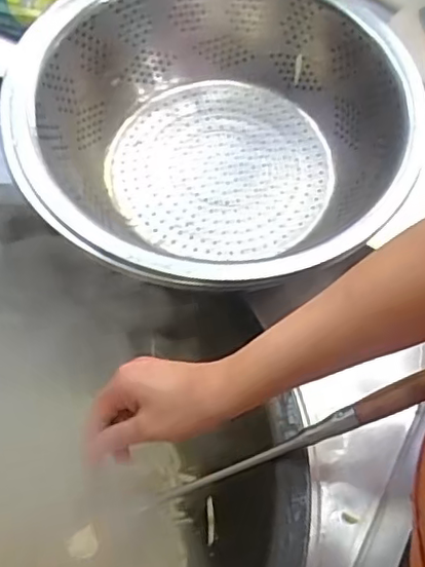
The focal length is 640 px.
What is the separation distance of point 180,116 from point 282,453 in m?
0.47

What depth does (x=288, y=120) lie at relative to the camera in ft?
2.87

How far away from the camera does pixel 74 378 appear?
2.854ft

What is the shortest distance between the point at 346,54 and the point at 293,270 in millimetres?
353

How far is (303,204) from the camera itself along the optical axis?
2.660 feet

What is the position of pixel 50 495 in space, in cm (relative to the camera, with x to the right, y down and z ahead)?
(-22.3, 29.7, 88.4)

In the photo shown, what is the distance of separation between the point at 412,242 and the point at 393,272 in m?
0.03

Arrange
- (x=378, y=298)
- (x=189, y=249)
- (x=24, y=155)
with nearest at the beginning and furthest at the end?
1. (x=378, y=298)
2. (x=24, y=155)
3. (x=189, y=249)

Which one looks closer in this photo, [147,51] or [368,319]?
[368,319]

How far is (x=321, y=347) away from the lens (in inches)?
18.94

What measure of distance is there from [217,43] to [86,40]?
17.9 cm

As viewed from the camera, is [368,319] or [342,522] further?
[342,522]

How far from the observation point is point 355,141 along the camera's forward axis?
0.82 m

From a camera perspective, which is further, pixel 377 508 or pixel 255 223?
pixel 255 223

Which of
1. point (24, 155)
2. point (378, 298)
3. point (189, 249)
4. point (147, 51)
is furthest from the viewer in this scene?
point (147, 51)

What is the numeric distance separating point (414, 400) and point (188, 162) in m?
0.43

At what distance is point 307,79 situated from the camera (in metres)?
0.87

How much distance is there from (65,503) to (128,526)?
103 millimetres

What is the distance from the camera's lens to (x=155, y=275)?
628 mm

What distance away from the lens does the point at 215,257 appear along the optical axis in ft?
2.53

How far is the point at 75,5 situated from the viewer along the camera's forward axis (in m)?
0.79

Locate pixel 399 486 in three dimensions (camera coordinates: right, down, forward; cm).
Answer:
(22.2, 24.0, 72.0)

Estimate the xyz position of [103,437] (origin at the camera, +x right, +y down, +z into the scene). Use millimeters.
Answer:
(-86, 124, 509)
